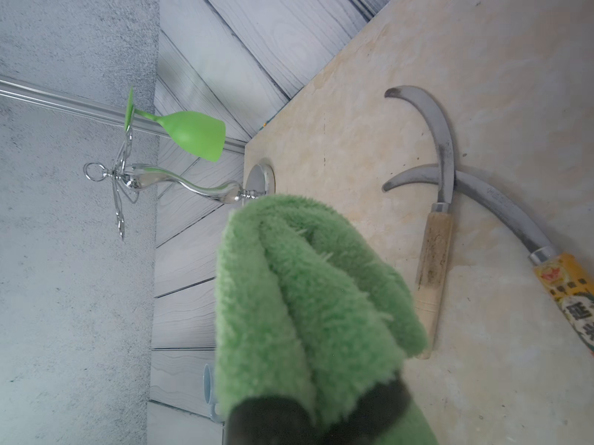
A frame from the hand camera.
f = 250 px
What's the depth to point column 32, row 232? 534 mm
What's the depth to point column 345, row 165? 362 mm
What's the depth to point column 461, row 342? 214 mm
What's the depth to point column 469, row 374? 207 mm
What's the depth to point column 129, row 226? 628 mm
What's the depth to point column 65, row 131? 579 mm
